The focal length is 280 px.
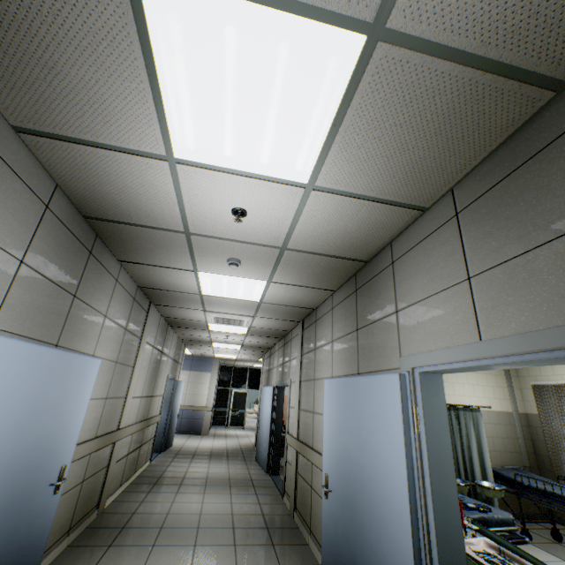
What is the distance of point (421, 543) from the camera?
6.00 feet

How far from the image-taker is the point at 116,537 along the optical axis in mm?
3613

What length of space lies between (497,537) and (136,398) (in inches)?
214

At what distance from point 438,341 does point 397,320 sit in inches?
20.9

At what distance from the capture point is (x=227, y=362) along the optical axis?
15211 mm

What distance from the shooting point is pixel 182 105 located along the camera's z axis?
1587 mm

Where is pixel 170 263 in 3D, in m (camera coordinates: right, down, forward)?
(-1.43, -0.24, 3.62)

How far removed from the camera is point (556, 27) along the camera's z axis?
1153mm

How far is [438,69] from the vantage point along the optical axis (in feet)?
4.35

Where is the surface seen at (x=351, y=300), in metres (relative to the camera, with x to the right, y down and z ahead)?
(0.87, 0.23, 3.55)

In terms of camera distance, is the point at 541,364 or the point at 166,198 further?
the point at 166,198

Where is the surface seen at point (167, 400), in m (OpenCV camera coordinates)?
(-3.60, 3.68, 8.82)

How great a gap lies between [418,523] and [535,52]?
8.83ft

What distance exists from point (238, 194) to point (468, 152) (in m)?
1.59

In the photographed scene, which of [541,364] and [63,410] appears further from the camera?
[63,410]

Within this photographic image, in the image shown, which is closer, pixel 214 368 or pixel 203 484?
pixel 203 484

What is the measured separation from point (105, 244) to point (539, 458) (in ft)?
28.2

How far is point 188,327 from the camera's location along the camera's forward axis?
7.26m

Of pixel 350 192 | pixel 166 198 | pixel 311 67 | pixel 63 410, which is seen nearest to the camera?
pixel 311 67

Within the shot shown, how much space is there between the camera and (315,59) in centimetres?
132

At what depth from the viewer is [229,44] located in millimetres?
1292

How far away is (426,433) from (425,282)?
1.09m

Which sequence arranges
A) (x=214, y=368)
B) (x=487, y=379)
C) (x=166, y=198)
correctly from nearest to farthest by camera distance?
(x=166, y=198) → (x=487, y=379) → (x=214, y=368)
